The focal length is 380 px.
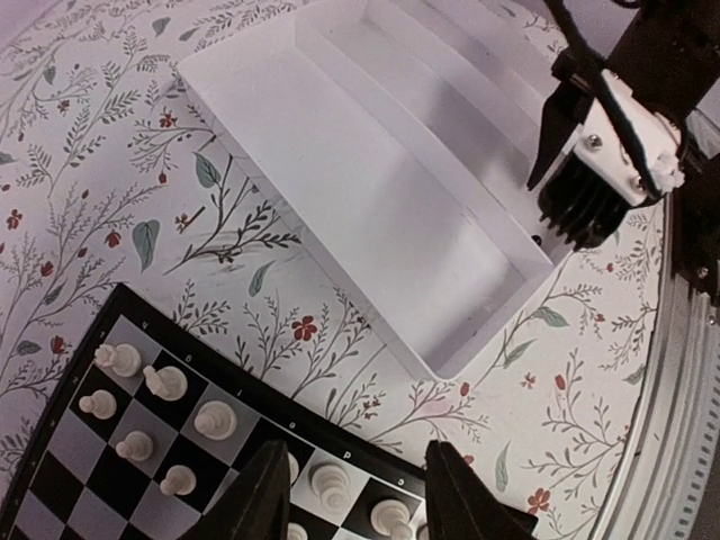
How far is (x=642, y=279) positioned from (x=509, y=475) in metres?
0.193

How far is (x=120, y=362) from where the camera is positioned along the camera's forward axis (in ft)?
0.553

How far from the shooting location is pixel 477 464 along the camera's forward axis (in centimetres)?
19.8

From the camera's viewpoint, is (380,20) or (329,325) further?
(380,20)

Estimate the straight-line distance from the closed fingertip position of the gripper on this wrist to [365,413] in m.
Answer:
0.111

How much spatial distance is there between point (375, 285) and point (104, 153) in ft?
0.712

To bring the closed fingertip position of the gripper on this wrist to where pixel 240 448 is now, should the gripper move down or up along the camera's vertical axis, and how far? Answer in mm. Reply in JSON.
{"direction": "down", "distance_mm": 40}

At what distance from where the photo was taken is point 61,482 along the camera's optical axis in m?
0.147

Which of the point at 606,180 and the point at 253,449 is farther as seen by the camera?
the point at 253,449

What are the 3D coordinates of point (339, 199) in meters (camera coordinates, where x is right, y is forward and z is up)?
(-0.011, 0.239, 0.041)

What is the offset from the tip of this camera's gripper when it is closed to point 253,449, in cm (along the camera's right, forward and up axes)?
(-5.2, 7.8, -4.0)

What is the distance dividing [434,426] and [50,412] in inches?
8.80

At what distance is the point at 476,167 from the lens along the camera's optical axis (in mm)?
262

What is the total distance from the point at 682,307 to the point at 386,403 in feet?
0.914

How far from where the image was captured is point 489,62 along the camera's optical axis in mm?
307

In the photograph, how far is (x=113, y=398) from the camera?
0.544ft

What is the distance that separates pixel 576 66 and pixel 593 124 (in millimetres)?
55

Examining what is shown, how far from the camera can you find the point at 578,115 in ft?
0.573

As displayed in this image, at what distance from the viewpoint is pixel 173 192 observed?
0.228 metres

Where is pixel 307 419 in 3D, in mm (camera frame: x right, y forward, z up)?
(-25, 181, -77)

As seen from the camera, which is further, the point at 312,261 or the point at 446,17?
the point at 446,17

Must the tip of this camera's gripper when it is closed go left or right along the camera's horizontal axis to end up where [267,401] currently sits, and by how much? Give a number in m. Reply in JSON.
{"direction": "left", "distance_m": 0.045}

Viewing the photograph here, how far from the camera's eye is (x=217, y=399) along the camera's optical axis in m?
0.177

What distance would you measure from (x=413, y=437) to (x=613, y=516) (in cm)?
17.4

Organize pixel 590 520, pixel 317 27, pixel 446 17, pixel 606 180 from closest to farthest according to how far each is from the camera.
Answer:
pixel 606 180 → pixel 590 520 → pixel 317 27 → pixel 446 17

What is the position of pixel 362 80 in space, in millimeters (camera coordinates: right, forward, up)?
(4, 251, 131)

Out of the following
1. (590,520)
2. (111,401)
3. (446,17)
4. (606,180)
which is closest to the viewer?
(606,180)
